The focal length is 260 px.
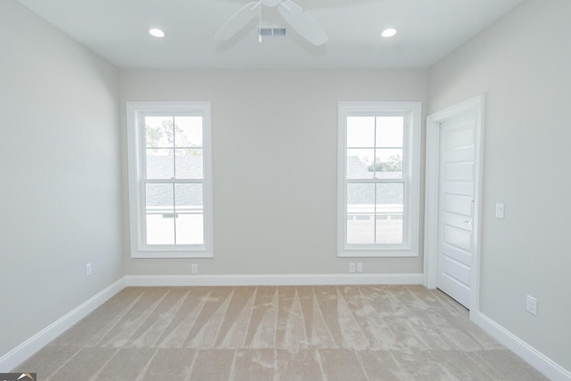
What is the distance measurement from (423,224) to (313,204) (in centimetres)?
144

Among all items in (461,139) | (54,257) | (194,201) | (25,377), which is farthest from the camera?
(194,201)

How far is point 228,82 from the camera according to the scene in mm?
3264

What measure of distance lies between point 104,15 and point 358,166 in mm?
3022

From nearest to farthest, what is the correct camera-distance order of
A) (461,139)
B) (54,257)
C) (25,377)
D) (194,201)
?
1. (25,377)
2. (54,257)
3. (461,139)
4. (194,201)

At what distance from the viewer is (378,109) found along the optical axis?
332 cm

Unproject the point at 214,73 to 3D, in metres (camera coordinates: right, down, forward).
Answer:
(-0.89, -1.47, 3.26)

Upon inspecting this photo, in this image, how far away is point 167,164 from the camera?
340cm

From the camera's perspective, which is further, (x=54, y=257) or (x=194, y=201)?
(x=194, y=201)

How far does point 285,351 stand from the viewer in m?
2.12

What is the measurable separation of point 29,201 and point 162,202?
4.69 ft

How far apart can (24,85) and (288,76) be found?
2514 millimetres

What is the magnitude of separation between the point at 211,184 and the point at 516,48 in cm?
321

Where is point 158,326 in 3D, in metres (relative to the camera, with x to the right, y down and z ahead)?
(-1.21, 1.29, 2.47)

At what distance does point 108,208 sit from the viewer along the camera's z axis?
120 inches

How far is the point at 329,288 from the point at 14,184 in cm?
320

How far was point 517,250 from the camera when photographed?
2.11 m

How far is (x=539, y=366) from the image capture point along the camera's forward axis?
192cm

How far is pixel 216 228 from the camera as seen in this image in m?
3.34

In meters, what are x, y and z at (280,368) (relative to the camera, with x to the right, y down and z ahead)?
(-0.04, 1.32, 1.94)

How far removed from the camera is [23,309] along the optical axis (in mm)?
2016

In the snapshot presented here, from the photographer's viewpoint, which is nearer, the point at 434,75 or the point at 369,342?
the point at 369,342

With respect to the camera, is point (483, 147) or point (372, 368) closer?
point (372, 368)
